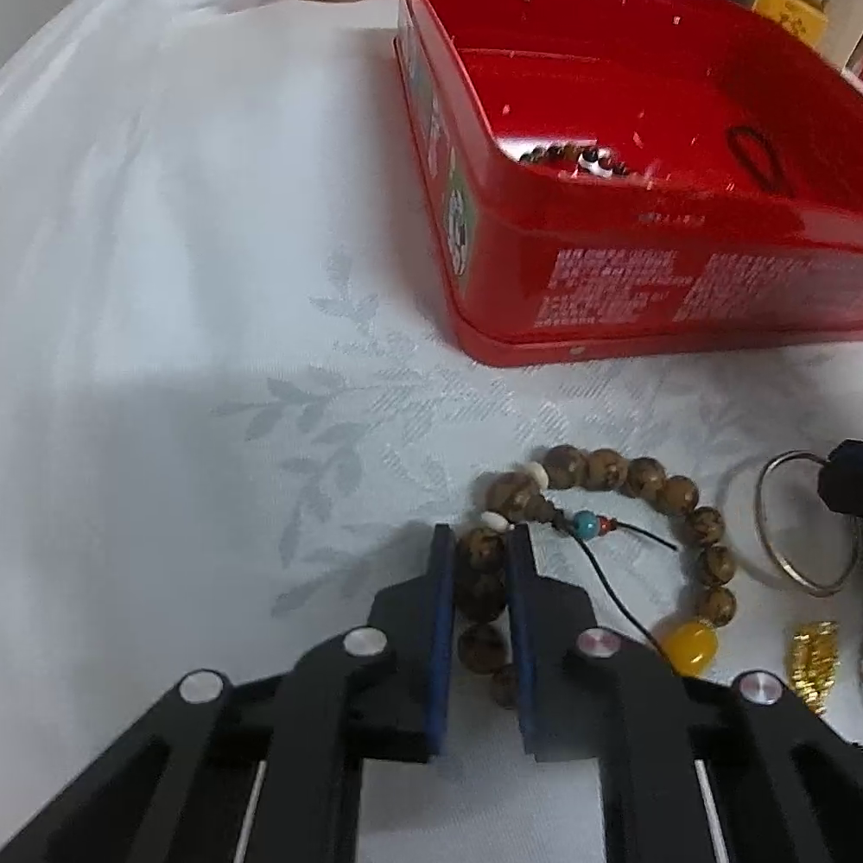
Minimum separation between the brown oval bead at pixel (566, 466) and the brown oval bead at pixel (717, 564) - 38 mm
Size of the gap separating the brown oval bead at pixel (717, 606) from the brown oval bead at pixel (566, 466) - 44 mm
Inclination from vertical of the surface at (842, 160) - 6°
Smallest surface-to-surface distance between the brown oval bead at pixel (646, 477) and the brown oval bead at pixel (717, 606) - 29 mm
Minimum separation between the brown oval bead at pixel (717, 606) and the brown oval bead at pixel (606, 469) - 37 mm
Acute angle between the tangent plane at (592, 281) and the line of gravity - 0°
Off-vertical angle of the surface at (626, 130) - 89°
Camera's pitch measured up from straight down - 26°
